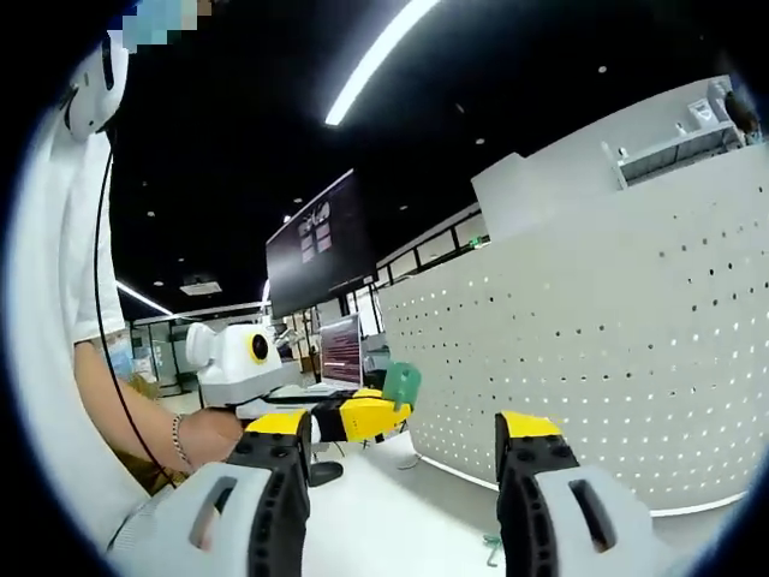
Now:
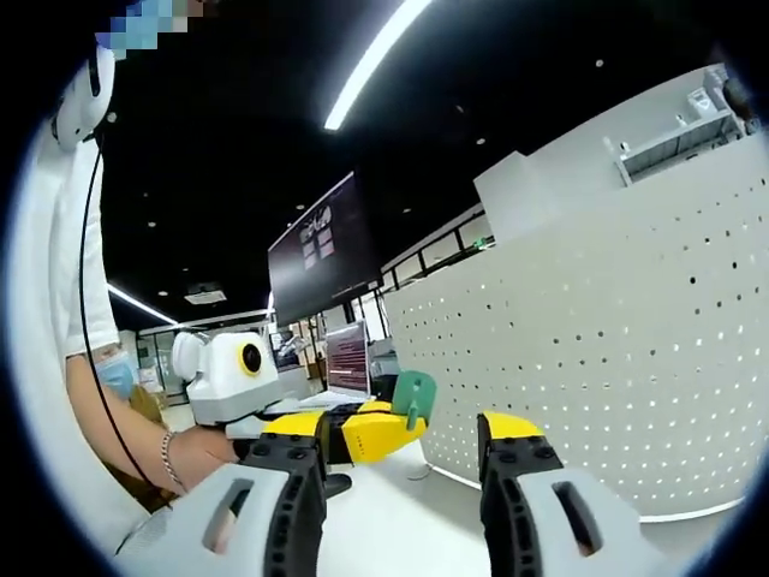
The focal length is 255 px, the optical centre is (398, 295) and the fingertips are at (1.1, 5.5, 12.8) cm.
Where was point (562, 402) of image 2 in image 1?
[562, 394]
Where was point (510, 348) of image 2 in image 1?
[505, 341]
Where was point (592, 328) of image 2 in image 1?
[590, 323]
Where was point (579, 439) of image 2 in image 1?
[578, 432]
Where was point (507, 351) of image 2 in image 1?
[503, 344]
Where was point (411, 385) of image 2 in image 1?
[400, 375]
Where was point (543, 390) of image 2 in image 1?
[542, 382]
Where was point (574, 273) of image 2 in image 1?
[570, 270]
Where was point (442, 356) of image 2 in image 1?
[433, 348]
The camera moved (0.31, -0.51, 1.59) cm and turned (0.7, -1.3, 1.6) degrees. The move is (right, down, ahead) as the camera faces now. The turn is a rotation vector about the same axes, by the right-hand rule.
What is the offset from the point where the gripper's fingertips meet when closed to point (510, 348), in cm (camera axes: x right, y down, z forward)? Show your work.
In image 1: (505, 341)
Lens distortion: small
With the camera's turn undone = (505, 341) rotated by (-0.7, 1.3, -1.6) degrees = (513, 342)
Disparity in y = 342 - 348 = -6 px, too small to triangulate
Depth by eye: about 27.2 cm
Right of the camera: about 12.9 cm
Down from the camera: about 6.1 cm
From the fingertips = (right, down, depth) - fingertips = (12.9, 6.1, 27.2) - (1.1, 5.5, 12.8) = (11.8, 0.6, 14.4) cm
If I closed now, would that point be between the fingertips? no
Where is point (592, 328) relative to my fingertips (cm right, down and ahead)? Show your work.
In image 1: (590, 323)
Lens distortion: too large to triangulate
Depth by eye: about 18.6 cm
Right of the camera: about 18.1 cm
Down from the camera: about 3.1 cm
From the fingertips = (right, down, depth) - fingertips = (18.1, 3.1, 18.6) - (1.1, 5.5, 12.8) = (17.0, -2.4, 5.8) cm
If I closed now, would that point be between the fingertips? no
